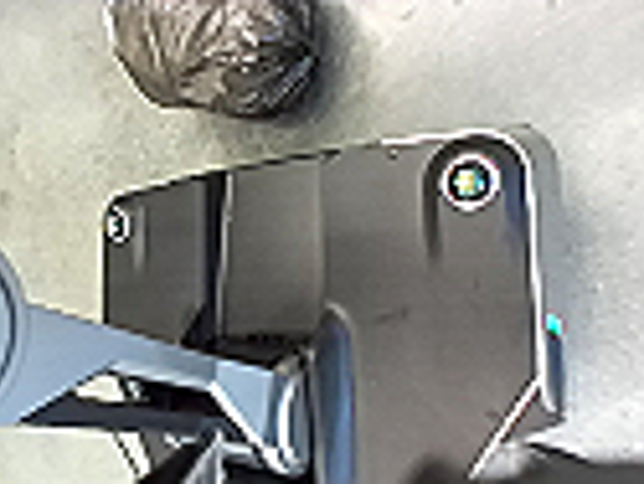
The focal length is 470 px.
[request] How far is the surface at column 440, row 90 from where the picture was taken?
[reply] Its depth is about 74.5 centimeters.
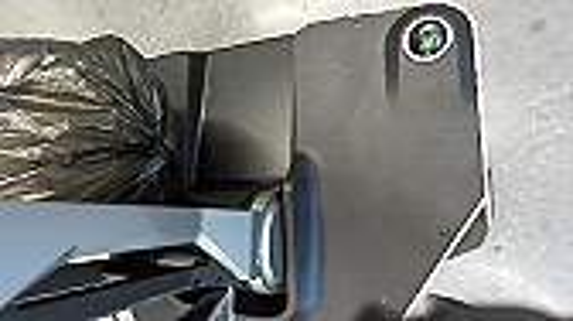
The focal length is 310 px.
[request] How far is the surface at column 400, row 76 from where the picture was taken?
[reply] Its depth is about 37.5 centimeters.
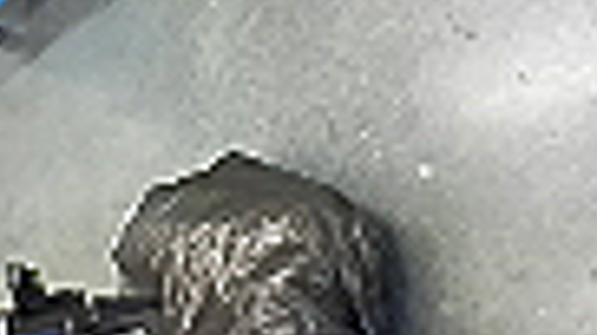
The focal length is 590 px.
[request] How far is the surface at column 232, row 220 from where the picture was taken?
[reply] Its depth is about 65.0 centimeters.
